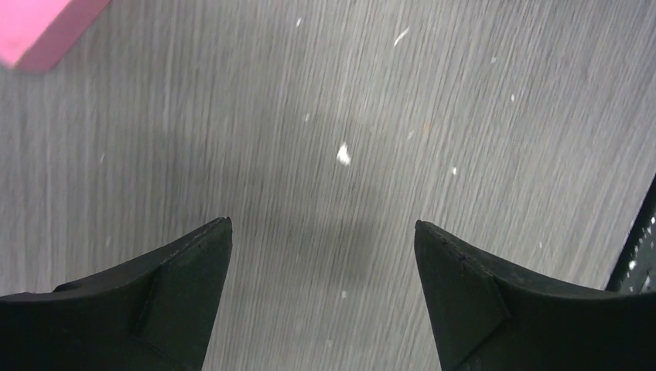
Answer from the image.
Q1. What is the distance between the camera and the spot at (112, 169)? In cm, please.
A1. 16.4

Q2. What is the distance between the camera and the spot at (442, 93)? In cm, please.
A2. 17.5

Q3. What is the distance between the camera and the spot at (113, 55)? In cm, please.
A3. 15.2

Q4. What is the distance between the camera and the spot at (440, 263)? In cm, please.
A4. 11.6

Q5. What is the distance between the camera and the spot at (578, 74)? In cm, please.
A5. 18.1

